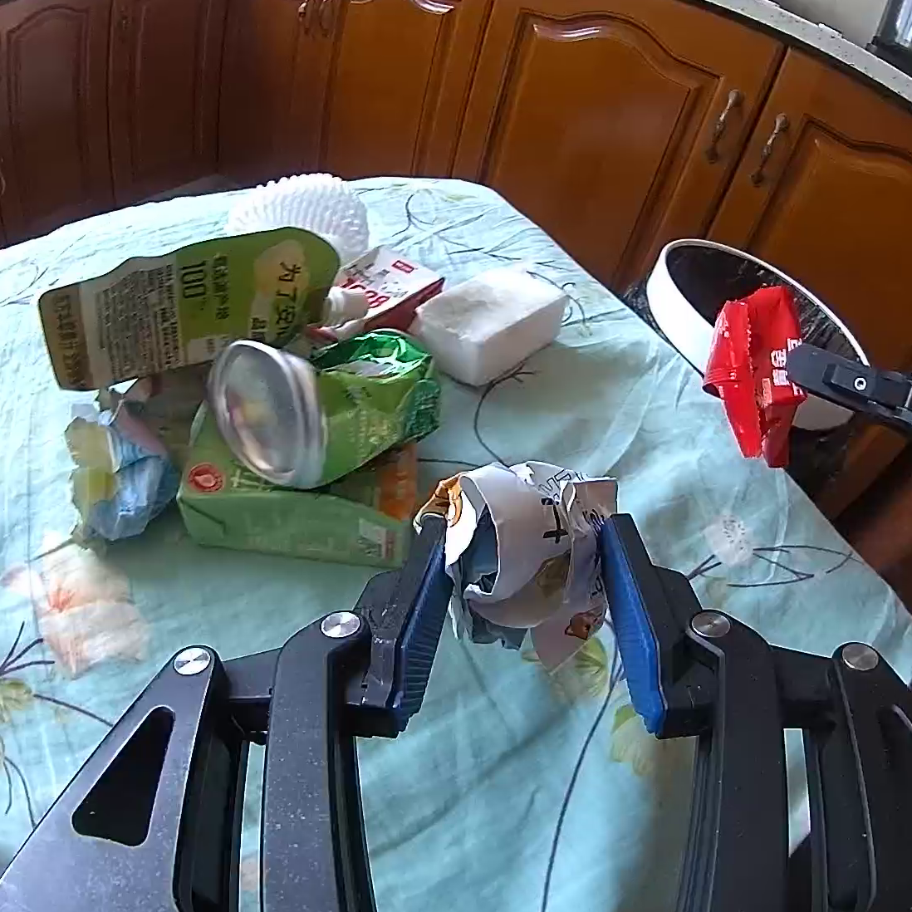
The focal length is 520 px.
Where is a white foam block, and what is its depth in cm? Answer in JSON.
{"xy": [495, 320], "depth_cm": 24.5}
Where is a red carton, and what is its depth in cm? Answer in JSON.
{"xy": [757, 331], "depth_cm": 21.2}
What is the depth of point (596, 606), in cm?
11.3
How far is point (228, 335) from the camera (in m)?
0.166
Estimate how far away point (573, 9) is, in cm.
57.8
